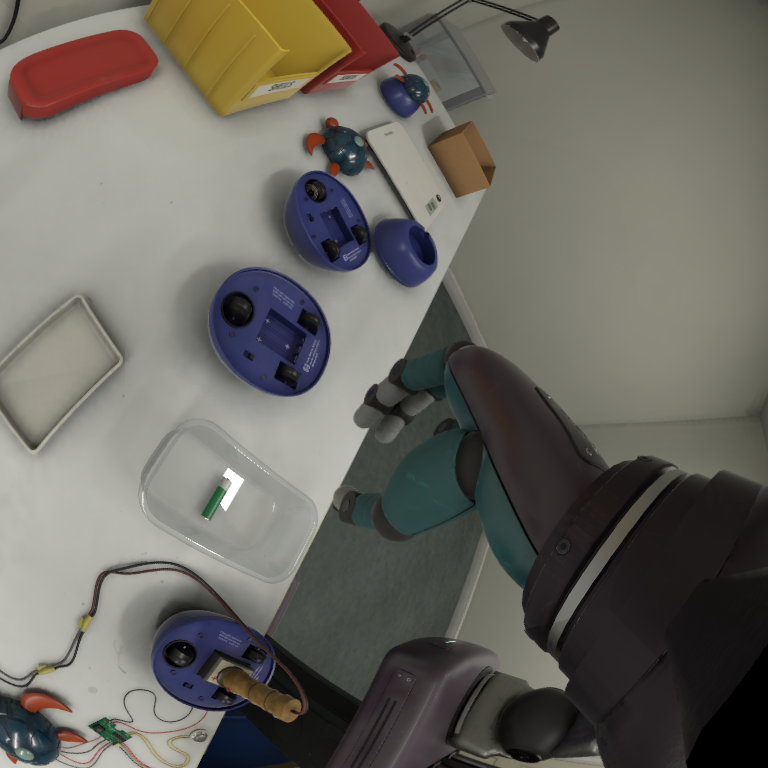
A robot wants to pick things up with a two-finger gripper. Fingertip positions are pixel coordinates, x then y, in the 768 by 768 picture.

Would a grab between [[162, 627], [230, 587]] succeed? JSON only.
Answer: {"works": false, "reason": "slips"}

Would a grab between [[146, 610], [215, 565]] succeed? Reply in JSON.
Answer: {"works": false, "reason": "slips"}

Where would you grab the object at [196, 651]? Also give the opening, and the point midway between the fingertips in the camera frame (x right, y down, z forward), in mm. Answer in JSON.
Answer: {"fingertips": [[238, 722], [307, 665]], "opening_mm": 82, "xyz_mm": [-88, 248, 170]}

